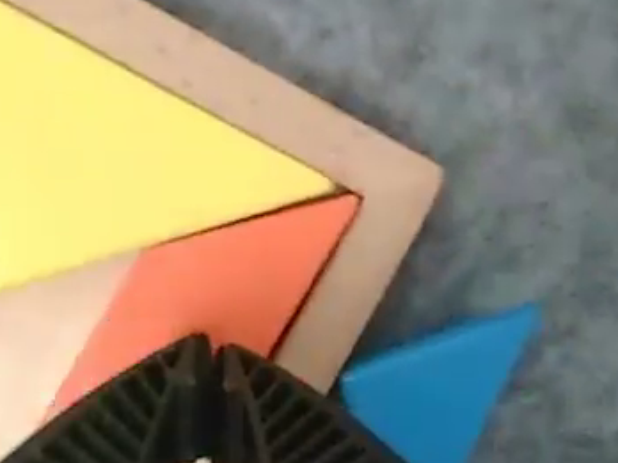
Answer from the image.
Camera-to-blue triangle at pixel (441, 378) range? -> 129 mm.
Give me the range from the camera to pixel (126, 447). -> 101 mm.
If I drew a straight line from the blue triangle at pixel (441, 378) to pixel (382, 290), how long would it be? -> 17 mm.
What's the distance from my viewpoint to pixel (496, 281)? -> 140 mm.
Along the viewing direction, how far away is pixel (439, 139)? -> 136 mm.
